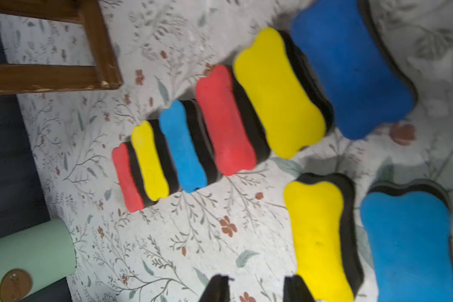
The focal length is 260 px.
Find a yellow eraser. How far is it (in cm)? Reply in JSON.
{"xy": [291, 118], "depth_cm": 15.3}
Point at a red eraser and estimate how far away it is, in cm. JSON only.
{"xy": [232, 148], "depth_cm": 18.3}
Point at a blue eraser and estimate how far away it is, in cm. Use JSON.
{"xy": [369, 91], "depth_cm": 12.4}
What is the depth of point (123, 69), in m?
0.293
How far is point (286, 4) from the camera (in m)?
0.166
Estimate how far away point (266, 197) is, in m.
0.198
